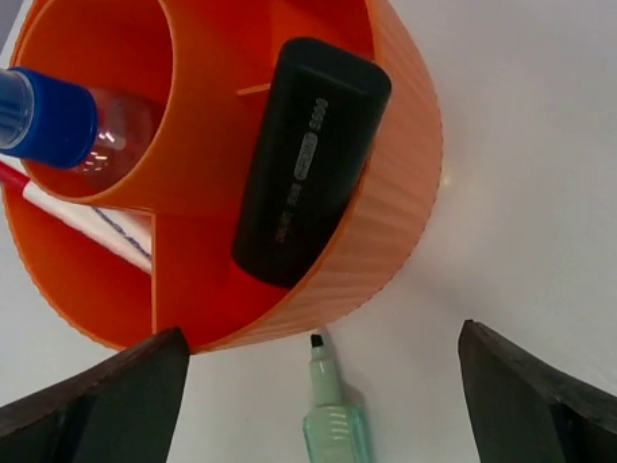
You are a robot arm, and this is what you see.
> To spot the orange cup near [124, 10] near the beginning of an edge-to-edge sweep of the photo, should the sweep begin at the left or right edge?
left
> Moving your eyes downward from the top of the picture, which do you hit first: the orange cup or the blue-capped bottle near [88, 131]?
the orange cup
